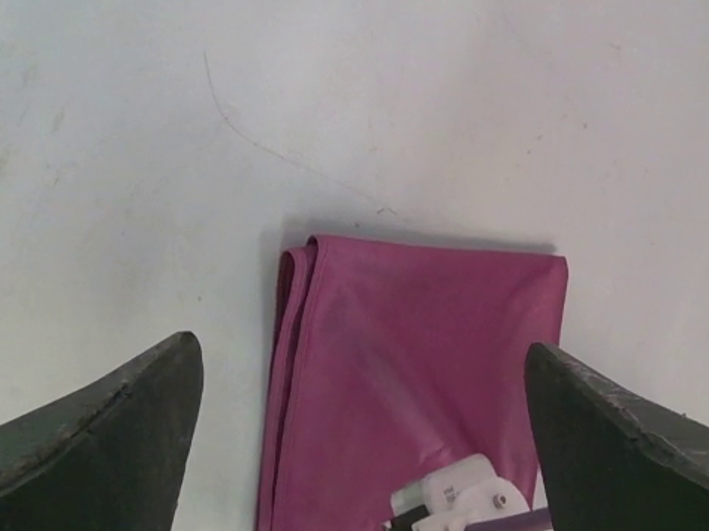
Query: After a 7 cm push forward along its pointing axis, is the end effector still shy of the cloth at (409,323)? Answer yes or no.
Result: yes
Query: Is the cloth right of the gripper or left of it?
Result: Right, judging by the image.
